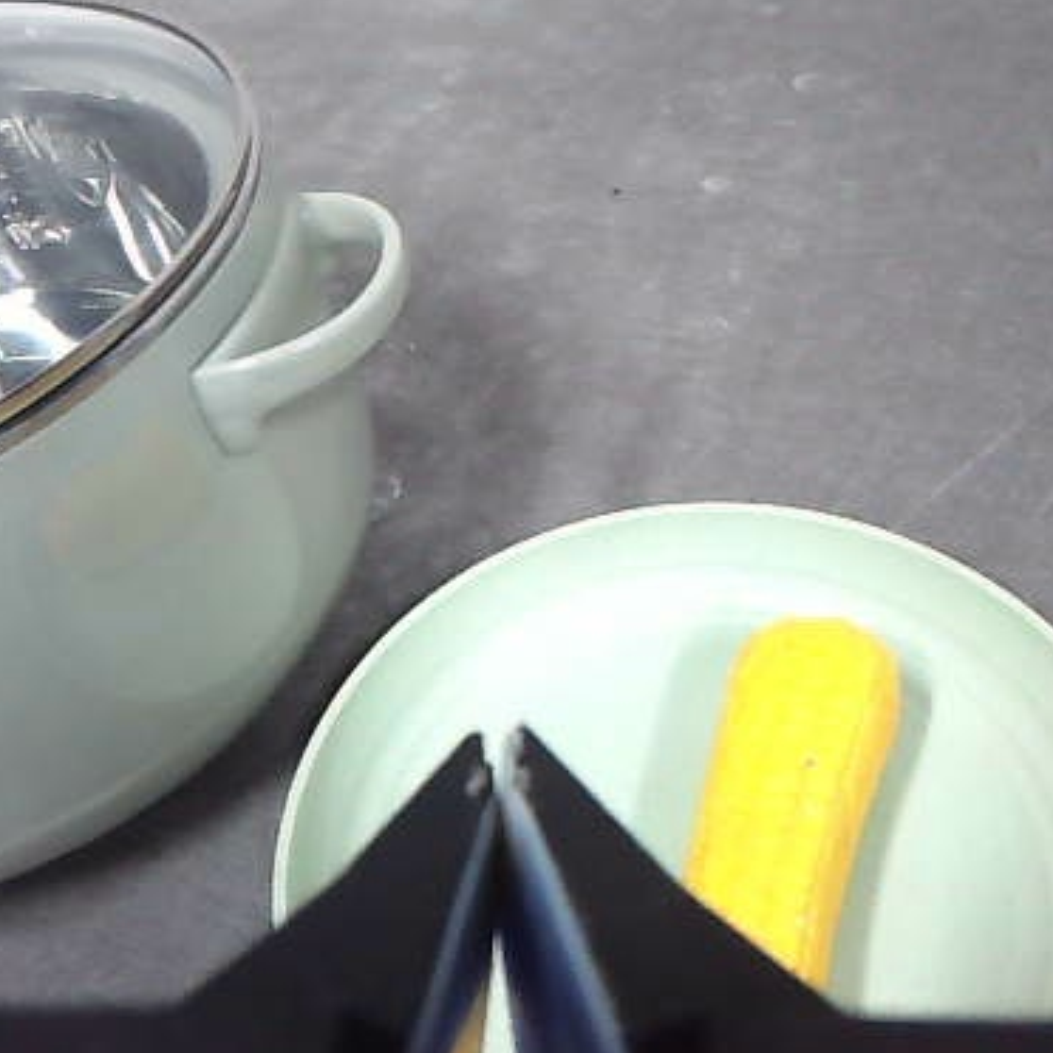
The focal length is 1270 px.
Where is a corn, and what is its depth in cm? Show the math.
Position in the image: (796, 791)
Edge pixels: (709, 766), (869, 812)
Size in pixels = √((869 - 709)² + (812 - 766)²) = 166 px
Real size ≈ 3.6 cm
Distance = focal length · real size / size in pixels = 1270 · 3.6 / 166 = 27.5 cm
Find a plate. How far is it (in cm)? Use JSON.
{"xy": [989, 864], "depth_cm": 29.2}
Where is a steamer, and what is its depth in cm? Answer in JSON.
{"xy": [58, 578], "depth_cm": 26.3}
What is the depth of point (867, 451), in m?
0.392
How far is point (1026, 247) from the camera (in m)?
0.446
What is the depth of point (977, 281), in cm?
43.8
